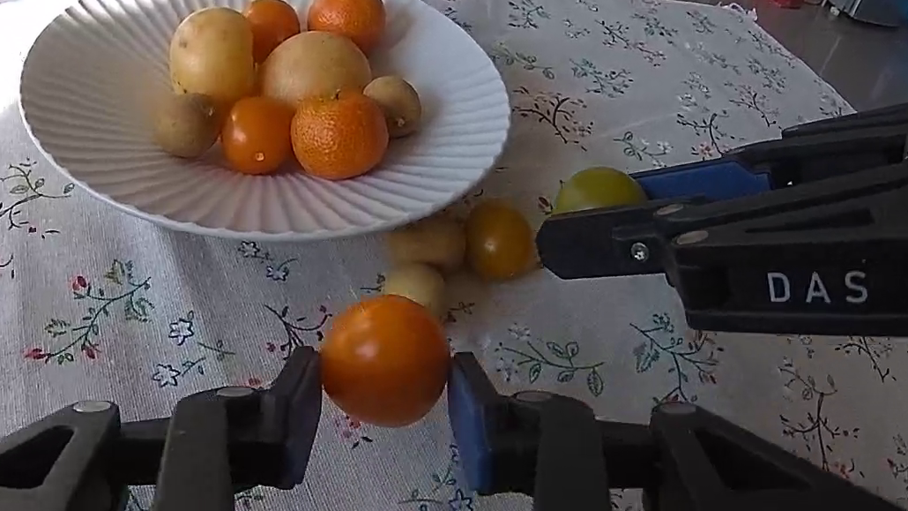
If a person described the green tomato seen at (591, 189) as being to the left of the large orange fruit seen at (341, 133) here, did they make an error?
yes

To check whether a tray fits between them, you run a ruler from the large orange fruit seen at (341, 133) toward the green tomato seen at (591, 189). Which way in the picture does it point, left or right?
right

